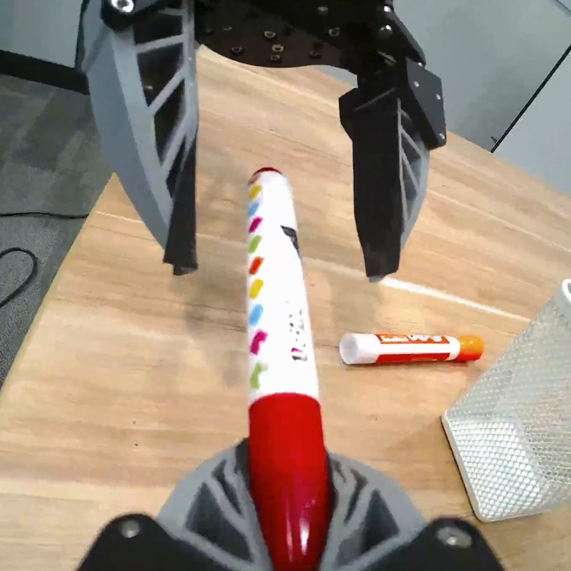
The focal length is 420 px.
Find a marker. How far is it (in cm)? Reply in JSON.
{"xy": [289, 470], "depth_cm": 8.3}
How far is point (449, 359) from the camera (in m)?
0.28
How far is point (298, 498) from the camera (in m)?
0.08
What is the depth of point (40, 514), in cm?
14.0
